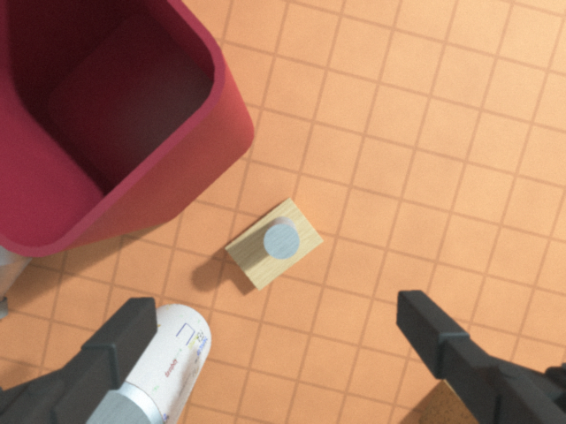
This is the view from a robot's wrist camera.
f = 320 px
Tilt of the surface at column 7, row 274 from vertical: 10°
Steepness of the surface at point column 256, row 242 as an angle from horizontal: 0°
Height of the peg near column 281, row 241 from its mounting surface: 5.9 cm
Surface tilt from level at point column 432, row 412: 90°
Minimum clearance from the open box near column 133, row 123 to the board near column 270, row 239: 5.0 cm
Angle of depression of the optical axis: 86°
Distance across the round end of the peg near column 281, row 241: 2.4 cm
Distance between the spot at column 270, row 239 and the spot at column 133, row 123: 16.9 cm
